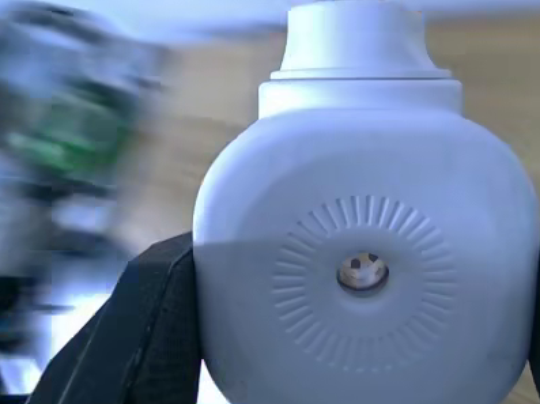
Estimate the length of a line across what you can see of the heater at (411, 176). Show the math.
True span ~ 5.1 cm
Endpoints: (206, 176), (527, 176)
Apparent span = 527 - 206 = 321 px
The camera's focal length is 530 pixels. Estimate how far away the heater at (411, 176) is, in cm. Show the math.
Distance = focal length * true span / apparent span = 530 * 5.1 / 321 = 8.4 cm
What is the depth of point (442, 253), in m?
0.083
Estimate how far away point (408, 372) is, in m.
0.087
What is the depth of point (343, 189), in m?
0.082
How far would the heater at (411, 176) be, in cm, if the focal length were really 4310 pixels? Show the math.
Distance = focal length * true span / apparent span = 4310 * 5.1 / 321 = 68.5 cm
